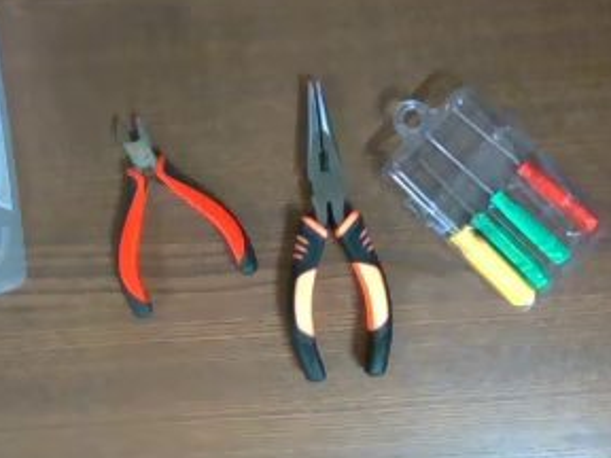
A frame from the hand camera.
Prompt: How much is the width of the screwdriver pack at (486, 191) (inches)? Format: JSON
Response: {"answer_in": 3.0}

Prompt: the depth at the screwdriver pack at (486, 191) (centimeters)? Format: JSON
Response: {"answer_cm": 39.1}

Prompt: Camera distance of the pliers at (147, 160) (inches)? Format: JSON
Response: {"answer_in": 15.3}

